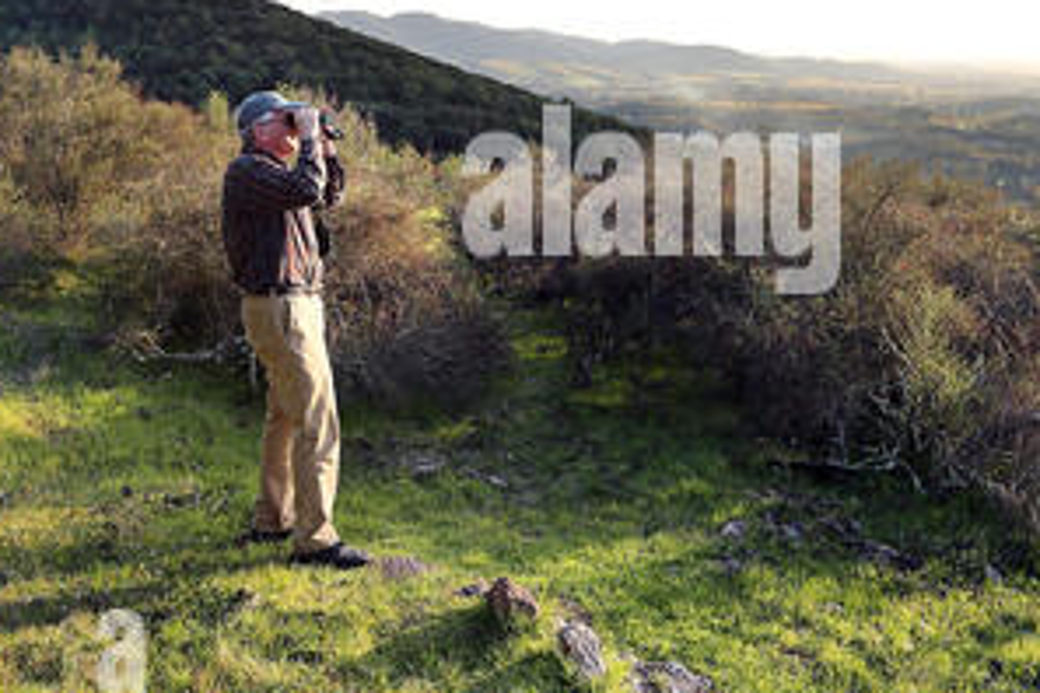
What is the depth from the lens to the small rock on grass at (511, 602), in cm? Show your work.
Opposite edges: (485, 602), (536, 602)
Physical span parallel to the image plane ≈ 25.4 cm
Span in pixels = 536 - 485 = 51 px
Focal length ≈ 880 px
Distance from the camera = focal length * physical span / span in pixels = 880 * 25.4 / 51 = 438.3 cm
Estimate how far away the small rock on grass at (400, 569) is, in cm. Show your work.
Opposite edges: (378, 567), (428, 567)
Physical span parallel to the image plane ≈ 28.2 cm
Span in pixels = 428 - 378 = 50 px
Distance from the camera = focal length * physical span / span in pixels = 880 * 28.2 / 50 = 496.3 cm
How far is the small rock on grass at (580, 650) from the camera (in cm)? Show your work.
Opposite edges: (572, 619), (590, 683)
Physical span parallel to the image plane ≈ 31.3 cm
Span in pixels = sqrt((590 - 572)^2 + (683 - 619)^2) = 66 px
Distance from the camera = focal length * physical span / span in pixels = 880 * 31.3 / 66 = 417.3 cm
